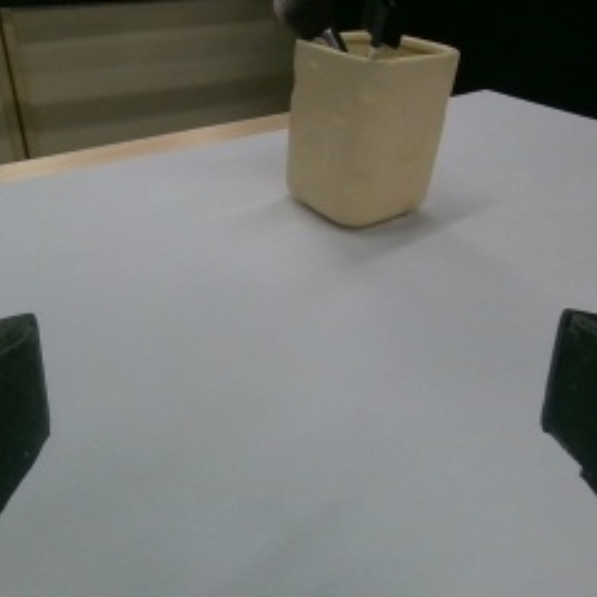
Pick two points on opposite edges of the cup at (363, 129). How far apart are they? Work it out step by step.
Real size ≈ 9.7 cm
Edges: (290, 120), (437, 140)
Apparent size = √((437 − 290)² + (140 − 120)²) = 148 px
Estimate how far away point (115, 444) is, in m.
0.213
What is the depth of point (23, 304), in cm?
28.7
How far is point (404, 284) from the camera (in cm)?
31.3
